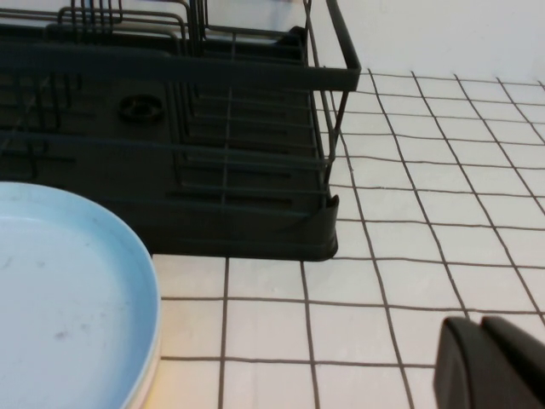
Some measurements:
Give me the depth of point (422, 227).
It's about 15 inches away.

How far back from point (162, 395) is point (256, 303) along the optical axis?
2 inches.

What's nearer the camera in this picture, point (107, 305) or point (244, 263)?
Point (107, 305).

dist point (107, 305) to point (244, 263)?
My estimate is 4 inches.

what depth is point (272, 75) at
Looks like 10 inches.

